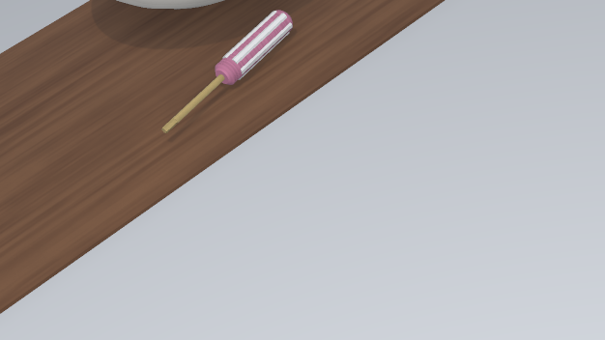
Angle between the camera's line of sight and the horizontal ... 39°
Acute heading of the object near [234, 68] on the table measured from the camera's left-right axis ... 53°
